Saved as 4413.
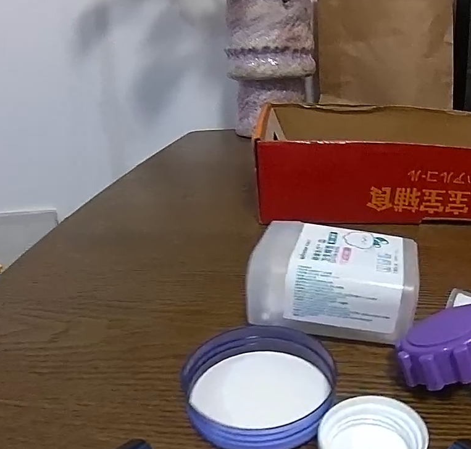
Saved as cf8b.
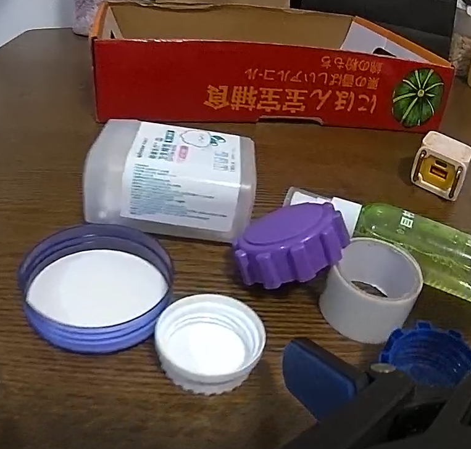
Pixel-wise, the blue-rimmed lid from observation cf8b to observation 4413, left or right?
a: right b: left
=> a
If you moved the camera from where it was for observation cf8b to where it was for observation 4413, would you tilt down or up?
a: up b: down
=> a
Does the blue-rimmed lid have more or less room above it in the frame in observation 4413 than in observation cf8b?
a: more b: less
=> a
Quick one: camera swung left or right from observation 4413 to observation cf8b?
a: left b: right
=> b
